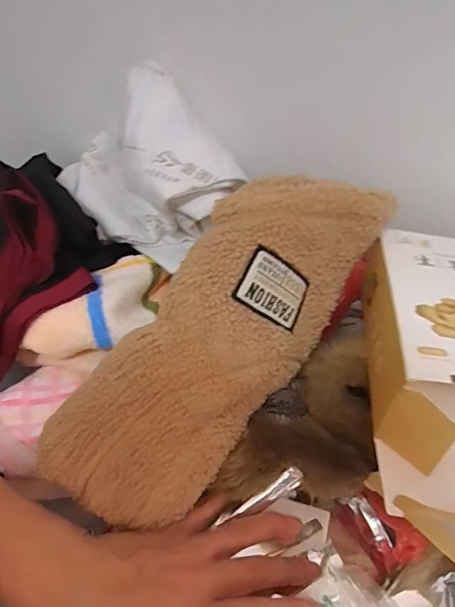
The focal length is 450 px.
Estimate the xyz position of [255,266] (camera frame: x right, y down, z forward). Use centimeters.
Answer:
(1.7, -2.3, 29.2)

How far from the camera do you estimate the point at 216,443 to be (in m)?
0.283

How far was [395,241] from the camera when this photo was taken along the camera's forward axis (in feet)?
1.155

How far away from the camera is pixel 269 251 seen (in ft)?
0.973

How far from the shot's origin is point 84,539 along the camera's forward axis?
0.254 metres

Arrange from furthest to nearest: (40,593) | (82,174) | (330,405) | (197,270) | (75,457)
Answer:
(82,174)
(330,405)
(197,270)
(75,457)
(40,593)

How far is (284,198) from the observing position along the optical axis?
29.9cm

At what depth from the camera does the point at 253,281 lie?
0.292 m

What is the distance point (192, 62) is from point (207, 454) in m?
0.311

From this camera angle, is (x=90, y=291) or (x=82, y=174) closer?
(x=90, y=291)

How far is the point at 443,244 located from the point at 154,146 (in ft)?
0.772

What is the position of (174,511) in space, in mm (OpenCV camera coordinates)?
(-34, 132, 275)

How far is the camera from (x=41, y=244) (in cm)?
41.1

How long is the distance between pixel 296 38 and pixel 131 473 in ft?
1.115

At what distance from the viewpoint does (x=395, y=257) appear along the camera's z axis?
0.333 metres

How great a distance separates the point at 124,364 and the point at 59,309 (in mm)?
106

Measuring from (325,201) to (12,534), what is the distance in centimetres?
28.0

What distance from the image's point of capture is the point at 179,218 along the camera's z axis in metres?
0.376

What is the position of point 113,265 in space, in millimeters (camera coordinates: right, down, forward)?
(-101, -32, 401)

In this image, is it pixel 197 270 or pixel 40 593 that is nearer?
pixel 40 593

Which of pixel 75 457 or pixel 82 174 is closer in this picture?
pixel 75 457

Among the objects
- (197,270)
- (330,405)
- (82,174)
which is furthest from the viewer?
(82,174)

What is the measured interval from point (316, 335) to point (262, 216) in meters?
0.095
